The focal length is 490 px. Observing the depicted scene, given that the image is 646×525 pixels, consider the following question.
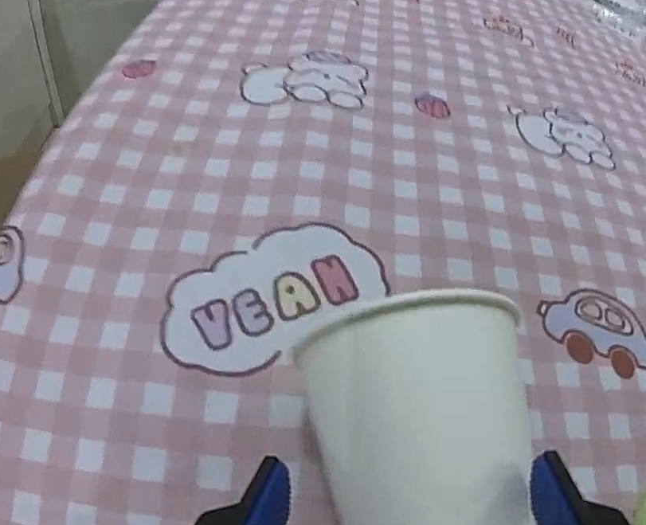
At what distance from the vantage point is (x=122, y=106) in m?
0.26

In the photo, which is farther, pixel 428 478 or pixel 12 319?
pixel 12 319

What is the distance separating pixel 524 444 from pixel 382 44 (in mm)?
304

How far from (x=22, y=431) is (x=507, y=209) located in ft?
0.82

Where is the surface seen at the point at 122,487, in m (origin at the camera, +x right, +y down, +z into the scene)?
(-0.073, 0.074, 0.149)

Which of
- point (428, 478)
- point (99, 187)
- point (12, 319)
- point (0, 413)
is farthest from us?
point (99, 187)

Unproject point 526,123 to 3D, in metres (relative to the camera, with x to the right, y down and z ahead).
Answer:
(0.132, -0.098, 0.300)

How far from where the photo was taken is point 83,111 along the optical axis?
25.7cm

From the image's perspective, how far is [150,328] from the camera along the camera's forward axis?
18.6 cm

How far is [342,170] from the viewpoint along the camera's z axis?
0.811 feet

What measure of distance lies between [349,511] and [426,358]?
4.7cm

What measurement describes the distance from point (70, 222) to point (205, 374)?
0.10 meters

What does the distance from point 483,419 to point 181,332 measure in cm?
12.1

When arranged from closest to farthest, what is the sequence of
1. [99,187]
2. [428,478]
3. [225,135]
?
1. [428,478]
2. [99,187]
3. [225,135]

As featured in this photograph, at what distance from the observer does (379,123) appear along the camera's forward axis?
0.28 metres

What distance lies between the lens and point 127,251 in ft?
0.68

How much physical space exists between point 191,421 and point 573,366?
0.531 ft

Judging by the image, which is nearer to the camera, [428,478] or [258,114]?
[428,478]

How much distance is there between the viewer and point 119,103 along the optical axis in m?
0.27

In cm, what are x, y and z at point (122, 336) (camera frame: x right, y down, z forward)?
(-8.1, 2.6, 18.2)

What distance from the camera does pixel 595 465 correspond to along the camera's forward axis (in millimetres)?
167

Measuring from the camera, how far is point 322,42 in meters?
0.33

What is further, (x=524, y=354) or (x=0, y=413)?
(x=524, y=354)
